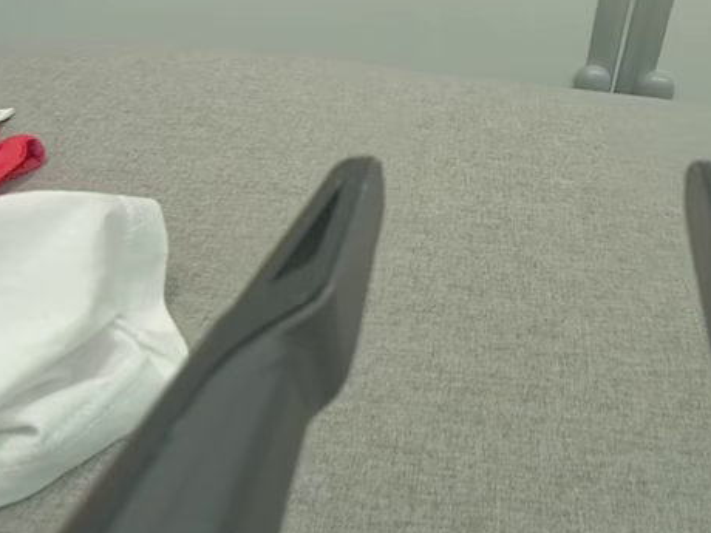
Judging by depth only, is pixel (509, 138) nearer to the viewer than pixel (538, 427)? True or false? False
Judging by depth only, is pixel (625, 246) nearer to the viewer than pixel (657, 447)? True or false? False
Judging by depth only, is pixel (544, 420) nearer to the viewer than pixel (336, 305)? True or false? False
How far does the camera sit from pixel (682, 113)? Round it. 41cm
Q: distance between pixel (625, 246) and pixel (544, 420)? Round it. 10cm
